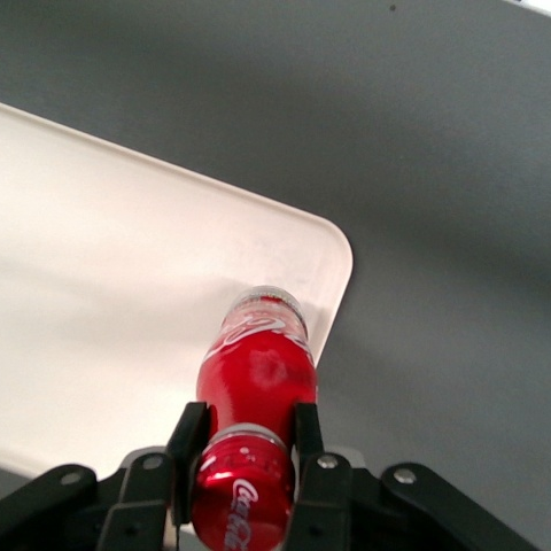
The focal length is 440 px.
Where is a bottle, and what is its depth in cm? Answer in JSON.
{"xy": [253, 379], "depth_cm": 15.8}
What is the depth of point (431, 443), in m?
0.351
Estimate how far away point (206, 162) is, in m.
0.333
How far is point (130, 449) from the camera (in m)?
0.345
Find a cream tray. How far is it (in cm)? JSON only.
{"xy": [74, 276], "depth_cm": 33.6}
